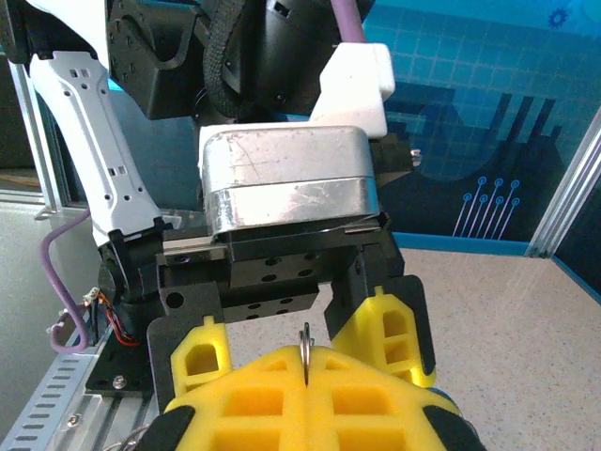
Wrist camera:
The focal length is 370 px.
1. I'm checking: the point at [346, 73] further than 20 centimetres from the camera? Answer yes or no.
No.
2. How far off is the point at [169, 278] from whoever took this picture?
13.7 centimetres.
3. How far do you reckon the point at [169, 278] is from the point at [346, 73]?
9.4 centimetres.
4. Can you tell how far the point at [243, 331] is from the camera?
49.2 centimetres.
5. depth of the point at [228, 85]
17.0 centimetres.
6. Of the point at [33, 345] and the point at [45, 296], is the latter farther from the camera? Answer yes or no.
Yes.
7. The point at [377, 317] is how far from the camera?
14.2 centimetres.
